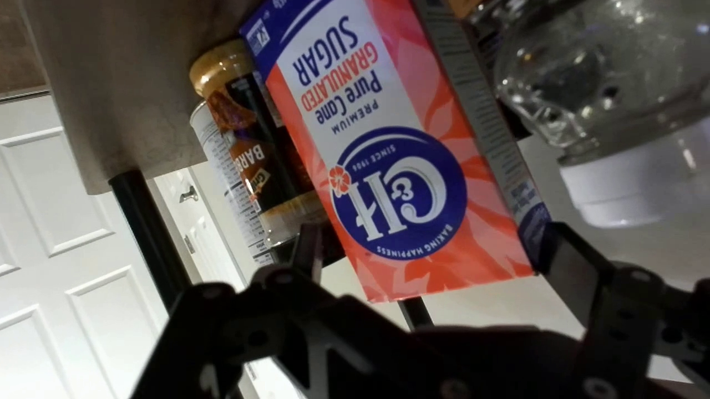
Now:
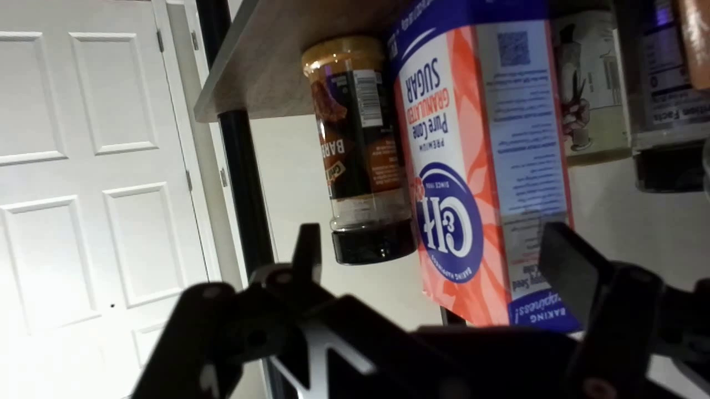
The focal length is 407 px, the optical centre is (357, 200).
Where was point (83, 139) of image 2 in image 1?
[32, 244]
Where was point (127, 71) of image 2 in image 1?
[64, 165]
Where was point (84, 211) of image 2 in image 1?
[49, 319]
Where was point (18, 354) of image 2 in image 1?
out of view
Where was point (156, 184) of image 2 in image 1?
[121, 270]
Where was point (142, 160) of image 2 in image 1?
[101, 249]
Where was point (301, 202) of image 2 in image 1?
hidden
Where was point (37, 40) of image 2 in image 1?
out of view
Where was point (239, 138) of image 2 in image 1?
[137, 200]
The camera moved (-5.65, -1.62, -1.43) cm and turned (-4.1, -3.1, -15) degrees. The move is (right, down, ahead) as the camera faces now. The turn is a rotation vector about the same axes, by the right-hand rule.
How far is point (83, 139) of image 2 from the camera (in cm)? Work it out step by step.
In image 1: (32, 244)
Lens distortion: small
Corrected for the turn = (32, 244) rotated by (4.1, 3.1, 15) degrees = (69, 134)
Parallax in x = 69 - 83 = -14 px
Pixels from centre = 69 - 357 = -288 px
Depth = (focal length * move right - pixels from centre * move ahead) / parallax = (407 * (-5.65) - (-288) * (-1.43)) / (-14) = (-2299.55 - 411.84) / (-14) = -2711.39 / (-14) = 193.7 cm
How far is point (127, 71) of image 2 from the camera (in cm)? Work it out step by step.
In image 1: (64, 165)
Lens distortion: small
Corrected for the turn = (64, 165) rotated by (4.1, 3.1, 15) degrees = (114, 67)
Parallax in x = 114 - 127 = -13 px
Pixels from centre = 114 - 357 = -243 px
Depth = (focal length * move right - pixels from centre * move ahead) / parallax = (407 * (-5.65) - (-243) * (-1.43)) / (-13) = (-2299.55 - 347.49) / (-13) = -2647.04 / (-13) = 203.6 cm
